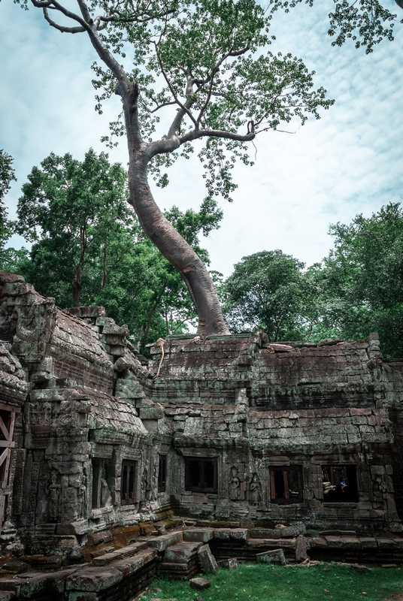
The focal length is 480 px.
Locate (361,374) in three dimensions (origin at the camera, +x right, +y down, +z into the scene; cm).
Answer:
(457, 212, 1370)

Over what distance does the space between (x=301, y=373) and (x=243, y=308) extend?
1549 centimetres

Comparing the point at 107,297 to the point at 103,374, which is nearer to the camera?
the point at 103,374

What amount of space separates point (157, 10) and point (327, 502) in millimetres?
21385

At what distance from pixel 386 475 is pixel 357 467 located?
27.1 inches

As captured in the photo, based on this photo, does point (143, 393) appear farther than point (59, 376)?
Yes

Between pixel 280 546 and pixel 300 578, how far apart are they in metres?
1.27

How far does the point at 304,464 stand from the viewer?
12375 millimetres

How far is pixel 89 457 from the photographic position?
8914 millimetres

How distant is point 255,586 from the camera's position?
29.2ft

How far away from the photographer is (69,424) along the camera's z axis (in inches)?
342

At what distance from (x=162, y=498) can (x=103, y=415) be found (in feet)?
12.6

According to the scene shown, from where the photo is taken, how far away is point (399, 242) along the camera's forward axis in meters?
21.3

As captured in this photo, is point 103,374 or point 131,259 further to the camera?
point 131,259

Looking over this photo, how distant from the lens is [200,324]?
21.2m

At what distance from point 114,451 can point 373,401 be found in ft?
24.4

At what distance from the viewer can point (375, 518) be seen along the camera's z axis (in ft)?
38.0

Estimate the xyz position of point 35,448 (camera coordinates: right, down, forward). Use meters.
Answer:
(-3.03, 2.71, 8.73)

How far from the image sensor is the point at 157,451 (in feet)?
40.0

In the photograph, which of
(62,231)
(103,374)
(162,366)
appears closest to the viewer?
(103,374)

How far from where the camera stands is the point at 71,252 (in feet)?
78.4

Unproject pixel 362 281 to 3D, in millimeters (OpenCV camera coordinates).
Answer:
(7624, -906, 22625)

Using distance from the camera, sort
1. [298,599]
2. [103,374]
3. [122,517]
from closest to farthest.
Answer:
[298,599] < [122,517] < [103,374]
